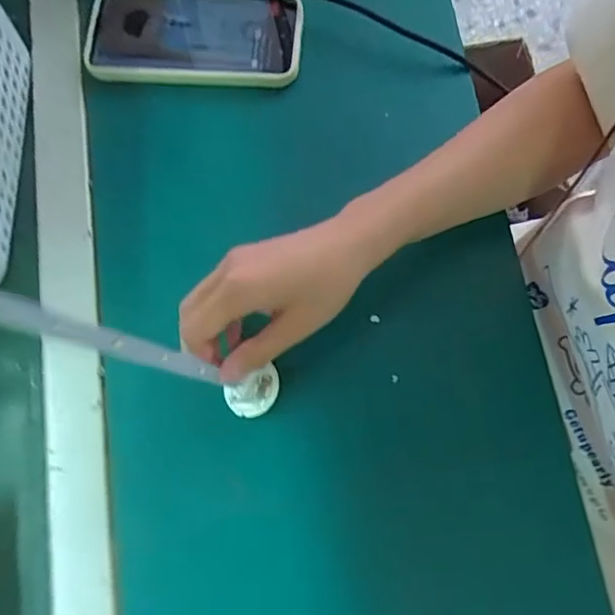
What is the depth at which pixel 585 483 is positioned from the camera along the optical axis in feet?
1.183

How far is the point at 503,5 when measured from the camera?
1.279 meters

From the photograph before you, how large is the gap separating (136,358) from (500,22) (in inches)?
50.51

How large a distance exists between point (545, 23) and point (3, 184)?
1.297 m

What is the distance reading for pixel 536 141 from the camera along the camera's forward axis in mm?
315

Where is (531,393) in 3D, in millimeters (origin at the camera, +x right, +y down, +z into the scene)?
(184, 71, 438)

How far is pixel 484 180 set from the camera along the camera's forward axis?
32.4 cm

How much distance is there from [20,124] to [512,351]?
420 millimetres

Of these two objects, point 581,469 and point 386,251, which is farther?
point 581,469

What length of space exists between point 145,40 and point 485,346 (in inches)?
14.00

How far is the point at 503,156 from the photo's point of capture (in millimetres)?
317

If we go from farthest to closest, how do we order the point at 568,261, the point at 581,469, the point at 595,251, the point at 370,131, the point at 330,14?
the point at 370,131 > the point at 330,14 > the point at 581,469 > the point at 568,261 > the point at 595,251

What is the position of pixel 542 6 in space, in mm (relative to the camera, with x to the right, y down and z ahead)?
(555, -709, 1281)

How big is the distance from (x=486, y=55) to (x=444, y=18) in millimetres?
145

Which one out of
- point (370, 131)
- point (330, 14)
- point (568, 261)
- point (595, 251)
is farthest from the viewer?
point (370, 131)

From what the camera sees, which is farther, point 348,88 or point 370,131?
point 370,131

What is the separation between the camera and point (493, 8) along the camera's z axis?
1285mm

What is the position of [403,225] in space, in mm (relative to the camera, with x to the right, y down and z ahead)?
(56, -47, 316)

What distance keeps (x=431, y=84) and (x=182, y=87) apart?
19.8 cm

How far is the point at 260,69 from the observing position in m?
0.417

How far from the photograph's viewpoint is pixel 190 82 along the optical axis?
430mm

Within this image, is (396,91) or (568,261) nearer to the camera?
(568,261)

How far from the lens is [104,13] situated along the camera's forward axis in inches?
17.48
